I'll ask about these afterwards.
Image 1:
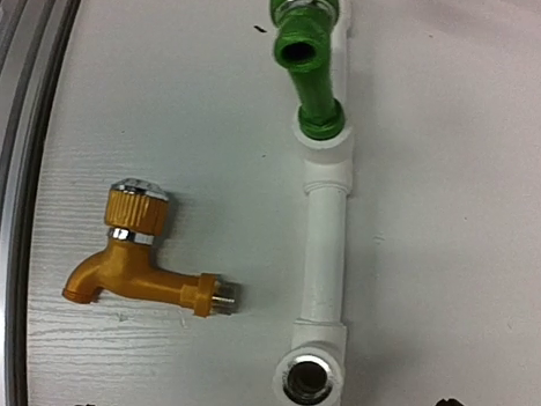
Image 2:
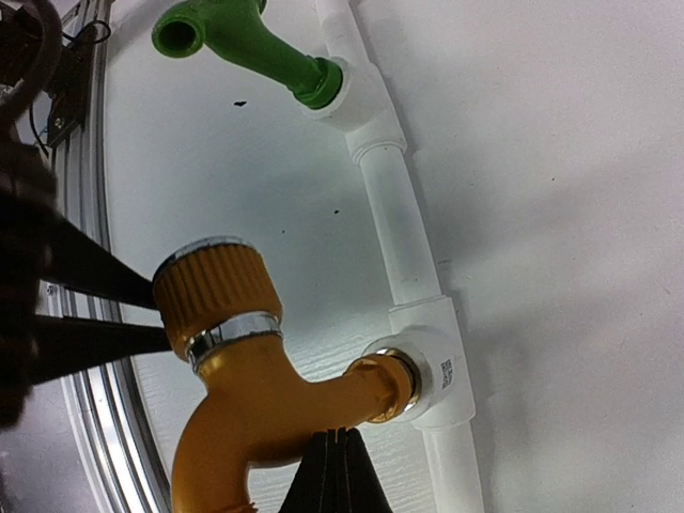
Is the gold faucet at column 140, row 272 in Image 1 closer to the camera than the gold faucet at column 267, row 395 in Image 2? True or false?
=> False.
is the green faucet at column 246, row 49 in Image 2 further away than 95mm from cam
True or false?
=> True.
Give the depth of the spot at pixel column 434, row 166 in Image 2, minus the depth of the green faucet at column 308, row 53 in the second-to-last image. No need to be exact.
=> 54mm.
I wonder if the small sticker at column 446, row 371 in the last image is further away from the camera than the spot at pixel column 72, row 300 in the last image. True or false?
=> False.
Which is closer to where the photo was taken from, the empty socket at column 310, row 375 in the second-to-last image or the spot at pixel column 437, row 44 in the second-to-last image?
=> The empty socket at column 310, row 375 in the second-to-last image.
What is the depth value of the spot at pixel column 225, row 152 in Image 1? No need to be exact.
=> 282mm.
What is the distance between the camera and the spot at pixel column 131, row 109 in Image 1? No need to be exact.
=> 279mm.
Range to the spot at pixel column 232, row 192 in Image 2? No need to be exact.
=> 254mm.
